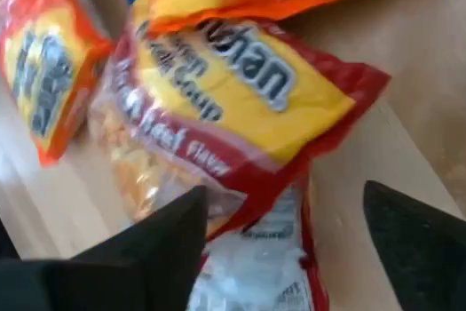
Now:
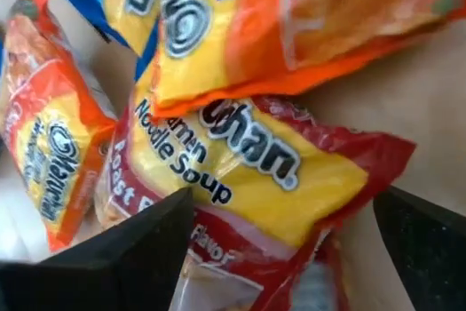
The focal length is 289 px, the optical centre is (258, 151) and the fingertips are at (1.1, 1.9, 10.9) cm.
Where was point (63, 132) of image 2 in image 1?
[57, 47]
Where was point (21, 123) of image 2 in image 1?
[10, 34]
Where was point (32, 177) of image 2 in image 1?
[22, 92]
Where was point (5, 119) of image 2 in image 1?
out of view
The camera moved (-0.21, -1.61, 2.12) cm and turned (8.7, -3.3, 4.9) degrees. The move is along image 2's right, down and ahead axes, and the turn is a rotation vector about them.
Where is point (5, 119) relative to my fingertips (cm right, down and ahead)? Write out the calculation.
In image 1: out of view, so can't triangulate
Depth by eye ≈ 18.5 cm
Right of the camera ≈ -16.4 cm
Down from the camera ≈ -2.1 cm
From the fingertips = (right, down, depth) - fingertips = (-16.4, -2.1, 18.5) - (1.1, 1.9, 10.9) = (-17.5, -4.0, 7.6) cm
Would the fingertips close on that exact spot? no
